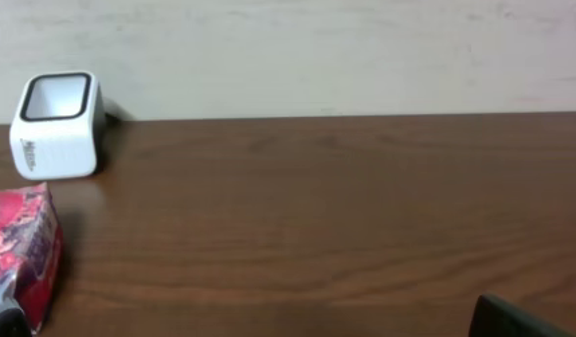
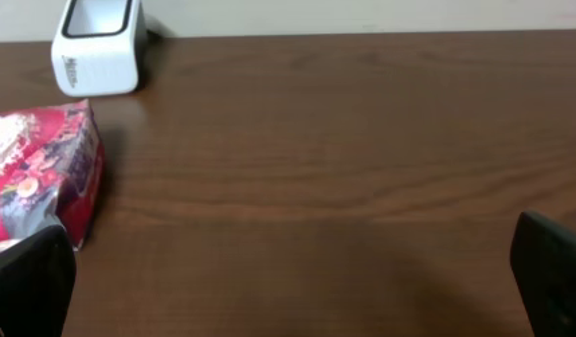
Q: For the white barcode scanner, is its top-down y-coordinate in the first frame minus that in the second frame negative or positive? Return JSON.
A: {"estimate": "positive"}
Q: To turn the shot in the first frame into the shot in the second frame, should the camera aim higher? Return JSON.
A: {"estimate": "no"}
